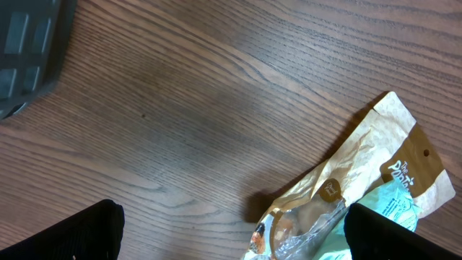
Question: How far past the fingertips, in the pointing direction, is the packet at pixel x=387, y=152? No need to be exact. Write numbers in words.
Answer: twelve centimetres

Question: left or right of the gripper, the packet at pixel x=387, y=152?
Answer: right

